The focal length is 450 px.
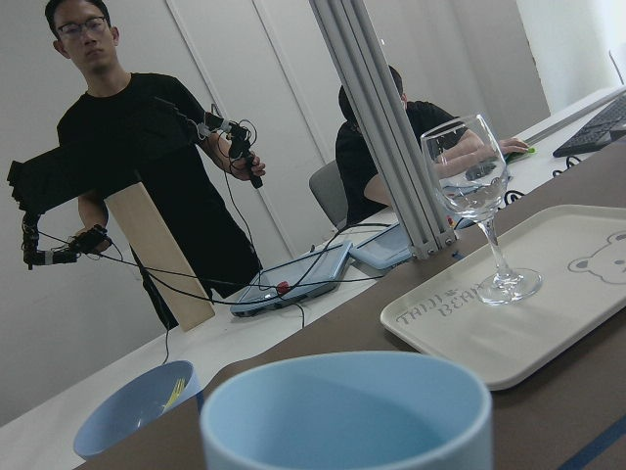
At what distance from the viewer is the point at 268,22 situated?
2406 millimetres

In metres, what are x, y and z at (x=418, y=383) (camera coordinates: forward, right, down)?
(0.180, 0.041, 0.057)

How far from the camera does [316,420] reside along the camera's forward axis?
7.07 inches

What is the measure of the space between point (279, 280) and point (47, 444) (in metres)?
0.60

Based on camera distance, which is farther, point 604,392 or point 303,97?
point 303,97

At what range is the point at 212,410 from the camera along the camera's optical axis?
6.03 inches

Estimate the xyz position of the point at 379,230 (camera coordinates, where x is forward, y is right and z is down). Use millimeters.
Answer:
(1199, 173, -19)

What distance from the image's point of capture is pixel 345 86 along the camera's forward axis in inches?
24.51

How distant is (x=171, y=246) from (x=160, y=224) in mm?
60

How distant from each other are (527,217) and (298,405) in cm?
58.2

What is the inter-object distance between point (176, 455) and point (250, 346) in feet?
1.39

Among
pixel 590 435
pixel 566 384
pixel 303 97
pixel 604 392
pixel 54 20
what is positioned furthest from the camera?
pixel 303 97

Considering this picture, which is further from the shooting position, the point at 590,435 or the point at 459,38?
the point at 459,38

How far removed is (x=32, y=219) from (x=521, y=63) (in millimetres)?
2164

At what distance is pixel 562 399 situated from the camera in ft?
1.12

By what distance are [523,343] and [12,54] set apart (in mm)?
2474

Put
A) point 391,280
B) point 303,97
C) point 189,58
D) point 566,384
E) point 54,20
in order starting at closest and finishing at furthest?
point 566,384
point 391,280
point 54,20
point 189,58
point 303,97

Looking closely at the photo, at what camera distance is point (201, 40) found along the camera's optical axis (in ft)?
7.58

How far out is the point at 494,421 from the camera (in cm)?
35.3

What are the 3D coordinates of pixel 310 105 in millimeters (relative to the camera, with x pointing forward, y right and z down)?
(2539, -16, -738)

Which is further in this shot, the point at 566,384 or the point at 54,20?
the point at 54,20

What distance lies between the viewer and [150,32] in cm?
223.9

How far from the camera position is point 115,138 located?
3.541 ft
